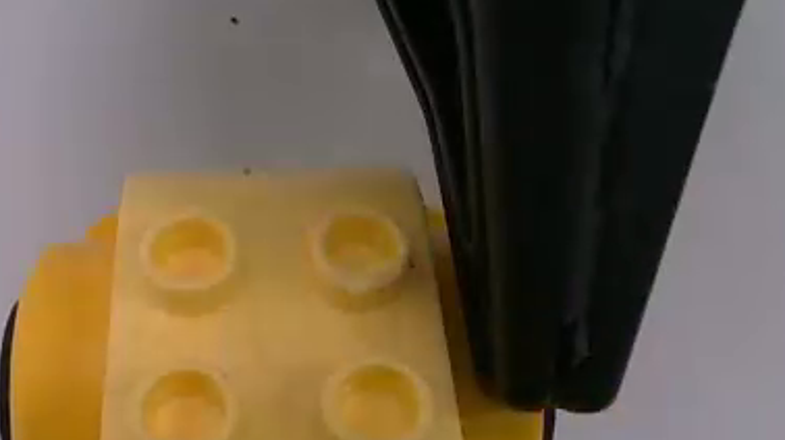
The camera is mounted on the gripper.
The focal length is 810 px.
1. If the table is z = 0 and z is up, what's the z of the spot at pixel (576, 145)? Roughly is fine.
Roughly 2 inches.
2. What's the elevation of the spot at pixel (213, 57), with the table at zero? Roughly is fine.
Roughly 0 inches.
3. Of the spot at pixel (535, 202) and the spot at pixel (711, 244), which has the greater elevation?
The spot at pixel (535, 202).
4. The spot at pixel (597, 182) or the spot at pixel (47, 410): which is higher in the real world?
The spot at pixel (597, 182).
